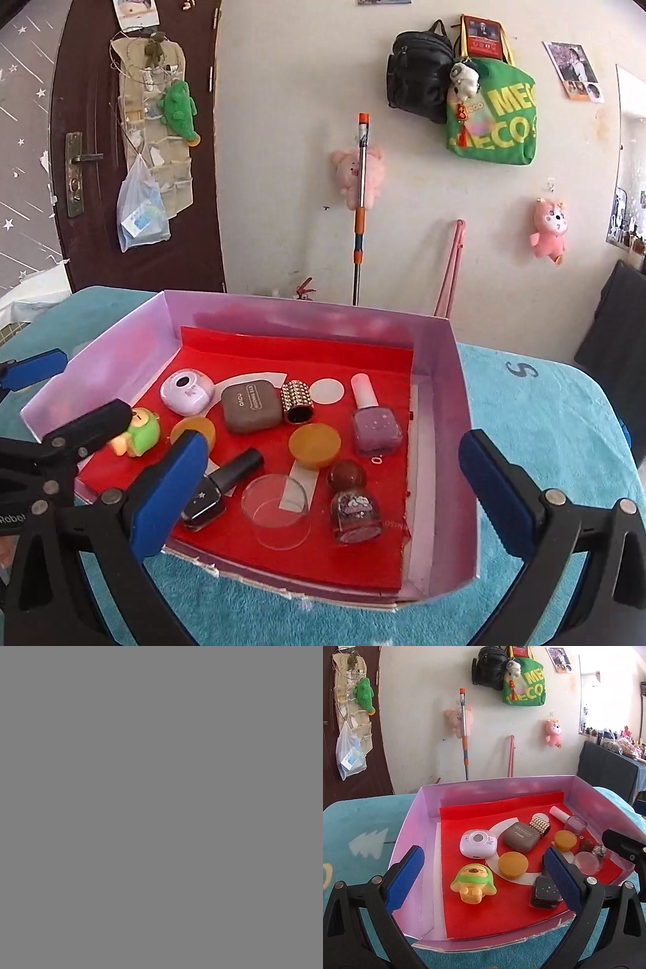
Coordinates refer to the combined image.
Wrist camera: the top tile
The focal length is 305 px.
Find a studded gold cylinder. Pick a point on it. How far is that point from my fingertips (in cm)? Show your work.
Where the fingertips would meet: pixel (334, 428), depth ~ 12.9 cm
Studded gold cylinder: pixel (298, 402), depth ~ 23.5 cm
Forward = object depth - fingertip depth = 23.5 - 12.9 = 10.6 cm
Right of the fingertips ~ -2.8 cm
Down from the fingertips ~ 0.8 cm
Total distance = sqrt(forward**2 + right**2 + down**2) = sqrt(10.6**2 + (-2.8)**2 + 0.8**2) = 11.0 cm
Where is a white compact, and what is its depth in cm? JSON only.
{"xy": [185, 392], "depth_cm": 23.8}
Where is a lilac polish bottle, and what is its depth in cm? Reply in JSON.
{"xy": [375, 427], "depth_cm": 21.6}
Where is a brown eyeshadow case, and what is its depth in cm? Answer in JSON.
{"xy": [251, 405], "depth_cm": 23.7}
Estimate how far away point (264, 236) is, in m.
1.284
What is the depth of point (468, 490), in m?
0.130
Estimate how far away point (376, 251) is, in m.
1.186
